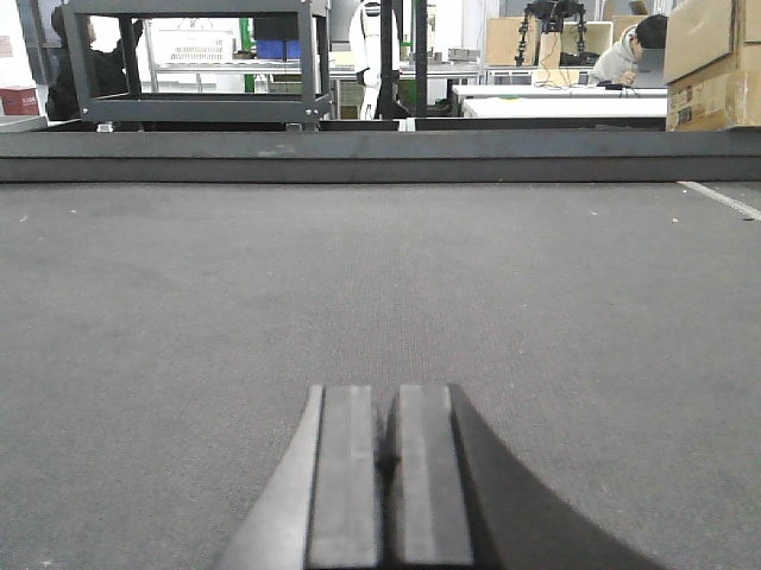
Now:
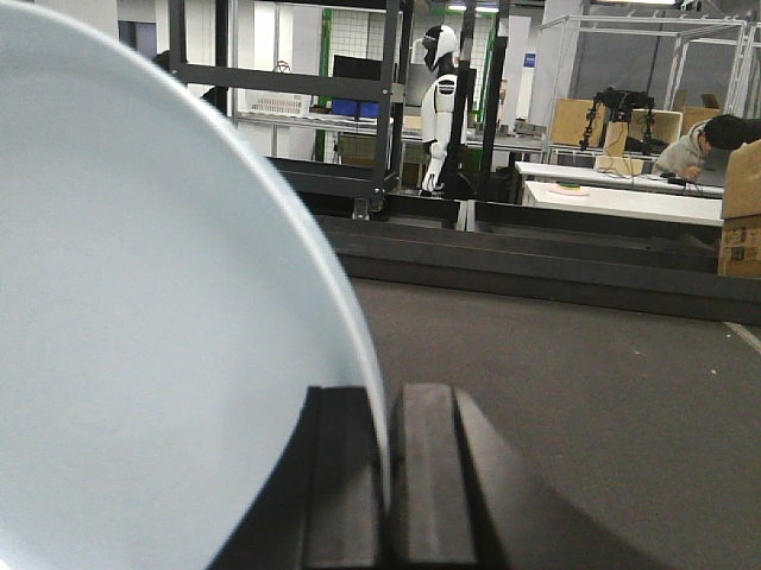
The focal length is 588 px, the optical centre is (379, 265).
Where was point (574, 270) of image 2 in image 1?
[522, 144]
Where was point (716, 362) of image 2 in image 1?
[676, 213]
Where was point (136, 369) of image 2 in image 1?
out of view
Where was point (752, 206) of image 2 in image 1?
[696, 60]
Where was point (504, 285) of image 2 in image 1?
[450, 171]
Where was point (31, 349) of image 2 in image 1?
out of view
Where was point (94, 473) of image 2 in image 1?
out of view
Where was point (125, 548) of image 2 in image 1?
out of view
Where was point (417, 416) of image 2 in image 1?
on the gripper
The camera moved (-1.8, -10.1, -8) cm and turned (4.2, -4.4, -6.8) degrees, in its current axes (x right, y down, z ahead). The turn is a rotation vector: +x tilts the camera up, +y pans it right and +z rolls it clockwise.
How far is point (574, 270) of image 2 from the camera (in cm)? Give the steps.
Same point in image 1: (522, 144)
Lens distortion: small
Corrected for the turn = (522, 144) rotated by (-4.2, 4.4, 6.8) degrees = (580, 207)
Parallax in y = 207 - 270 = -63 px
Pixels from centre = 207 - 265 = -58 px
Depth = (focal length * move down - pixels from centre * move ahead) / parallax = (588 * (-10.1) - (-58) * (-8)) / (-63) = (-5938.8 - 464) / (-63) = -6402.8 / (-63) = 101.6 cm
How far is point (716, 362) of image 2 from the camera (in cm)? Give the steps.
Same point in image 1: (676, 213)
Lens distortion: small
Corrected for the turn = (676, 213) rotated by (-4.2, 4.4, 6.8) degrees = (736, 295)
Parallax in y = 295 - 362 = -67 px
Pixels from centre = 295 - 265 = 30 px
Depth = (focal length * move down - pixels from centre * move ahead) / parallax = (588 * (-10.1) - 30 * (-8)) / (-67) = (-5938.8 - (-240)) / (-67) = -5698.8 / (-67) = 85.1 cm
